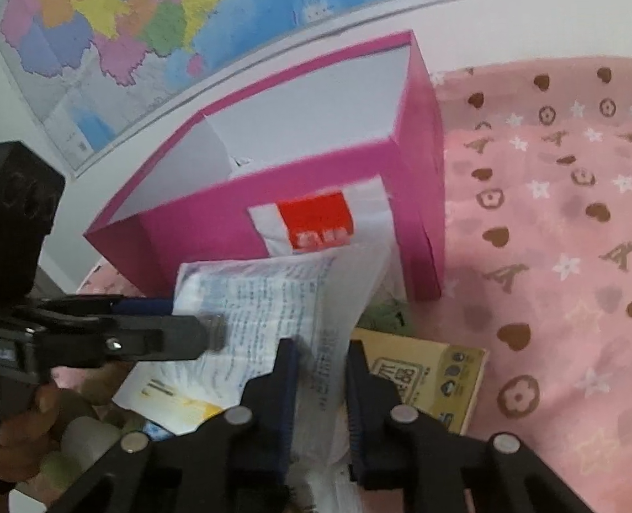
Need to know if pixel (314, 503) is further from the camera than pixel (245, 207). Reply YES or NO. NO
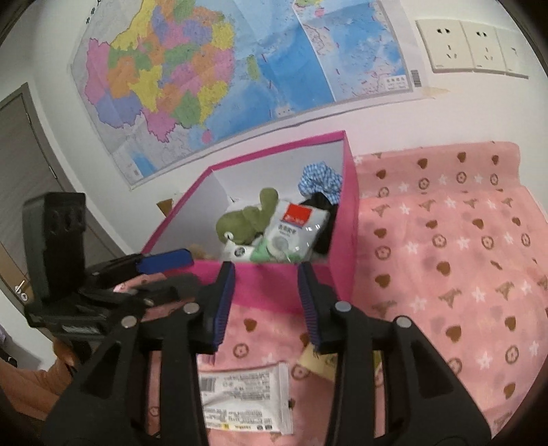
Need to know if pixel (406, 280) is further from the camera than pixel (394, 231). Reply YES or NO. NO
